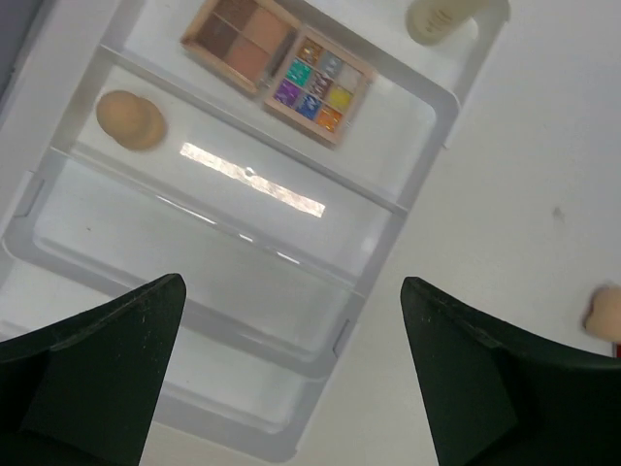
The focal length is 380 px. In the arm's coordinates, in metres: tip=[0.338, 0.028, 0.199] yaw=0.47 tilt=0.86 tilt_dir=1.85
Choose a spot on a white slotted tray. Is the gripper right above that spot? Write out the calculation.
White slotted tray: at (243, 256)
Going straight down, the gripper lands at: (255, 248)
Error right in the picture: about -0.011 m
Error up in the picture: about -0.007 m
Picture right, in the arm's axes = (cos(yaw), sin(yaw)) = (cos(0.47), sin(0.47)) = (0.892, 0.453)
Picture up, in the arm's axes = (-sin(yaw), cos(yaw)) = (-0.453, 0.892)
Move = error right * picture right + error up * picture up = -0.011 * (0.892, 0.453) + (-0.007) * (-0.453, 0.892) = (-0.007, -0.011) m
New position = tip + move = (0.338, 0.028) + (-0.007, -0.011) = (0.331, 0.017) m
Length of the move = sqrt((-0.007)^2 + (-0.011)^2) = 0.013 m
Lined up (within 0.02 m)? 0.013 < 0.02, so yes
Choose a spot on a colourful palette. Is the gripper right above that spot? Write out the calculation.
Colourful palette: at (318, 83)
Going straight down, the gripper lands at: (255, 248)
Error right in the picture: about 0.048 m
Error up in the picture: about 0.134 m
Picture right, in the arm's axes = (cos(yaw), sin(yaw)) = (cos(0.47), sin(0.47)) = (0.892, 0.453)
Picture up, in the arm's axes = (-sin(yaw), cos(yaw)) = (-0.453, 0.892)
Move = error right * picture right + error up * picture up = 0.048 * (0.892, 0.453) + 0.134 * (-0.453, 0.892) = (-0.018, 0.141) m
New position = tip + move = (0.338, 0.028) + (-0.018, 0.141) = (0.320, 0.169) m
Length of the move = sqrt((-0.018)^2 + 0.141^2) = 0.142 m
Lined up (within 0.02 m)? 0.142 >= 0.02, so no
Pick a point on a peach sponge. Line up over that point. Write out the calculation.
Peach sponge: at (131, 119)
Going straight down, the gripper lands at: (255, 248)
Error right in the picture: about -0.088 m
Error up in the picture: about 0.092 m
Picture right, in the arm's axes = (cos(yaw), sin(yaw)) = (cos(0.47), sin(0.47)) = (0.892, 0.453)
Picture up, in the arm's axes = (-sin(yaw), cos(yaw)) = (-0.453, 0.892)
Move = error right * picture right + error up * picture up = -0.088 * (0.892, 0.453) + 0.092 * (-0.453, 0.892) = (-0.120, 0.042) m
New position = tip + move = (0.338, 0.028) + (-0.120, 0.042) = (0.218, 0.070) m
Length of the move = sqrt((-0.120)^2 + 0.042^2) = 0.127 m
Lined up before the move (within 0.02 m)? 0.127 >= 0.02, so no
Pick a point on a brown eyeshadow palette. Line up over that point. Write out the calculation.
Brown eyeshadow palette: at (241, 41)
Going straight down, the gripper lands at: (255, 248)
Error right in the picture: about -0.013 m
Error up in the picture: about 0.160 m
Picture right, in the arm's axes = (cos(yaw), sin(yaw)) = (cos(0.47), sin(0.47)) = (0.892, 0.453)
Picture up, in the arm's axes = (-sin(yaw), cos(yaw)) = (-0.453, 0.892)
Move = error right * picture right + error up * picture up = -0.013 * (0.892, 0.453) + 0.160 * (-0.453, 0.892) = (-0.084, 0.137) m
New position = tip + move = (0.338, 0.028) + (-0.084, 0.137) = (0.254, 0.165) m
Length of the move = sqrt((-0.084)^2 + 0.137^2) = 0.161 m
Lined up before the move (within 0.02 m)? 0.161 >= 0.02, so no
